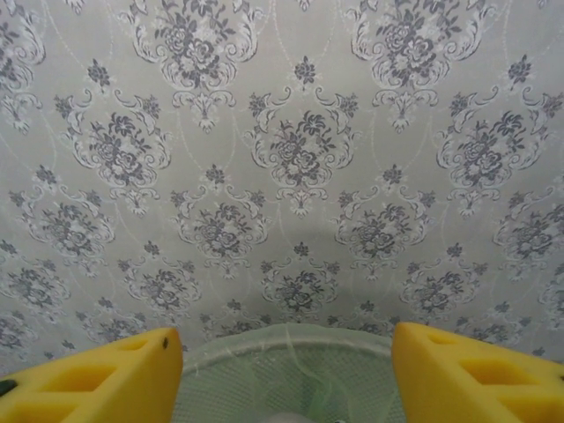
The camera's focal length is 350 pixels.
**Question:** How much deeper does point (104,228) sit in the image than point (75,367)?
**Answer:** I'd say 19 cm.

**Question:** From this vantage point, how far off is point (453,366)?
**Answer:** It's about 7 cm away.

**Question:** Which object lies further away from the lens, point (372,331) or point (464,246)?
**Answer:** Point (372,331), by depth.

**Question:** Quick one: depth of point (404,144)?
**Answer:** 21 cm or so.

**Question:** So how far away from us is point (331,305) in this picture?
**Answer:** Estimated at 30 cm.

